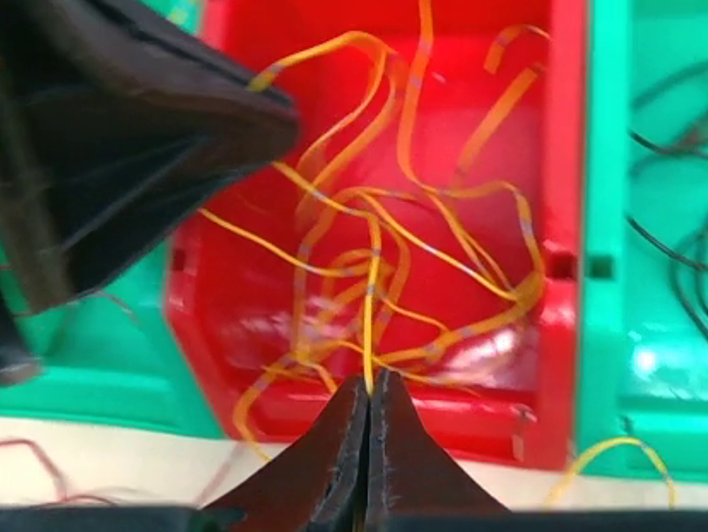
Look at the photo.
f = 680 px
Of the surface at 640,81 and the red bin at 532,401, is the latter farther from the camera? True or false?
False
Which of the two, the surface at 272,43 or the surface at 457,409, is further from the camera?
The surface at 272,43
the camera and the surface at 14,115 less than 30 centimetres apart? True or false?
True
I'd like the distance from the camera to the surface at 238,243. Measure in cm.
Approximately 22.6 centimetres
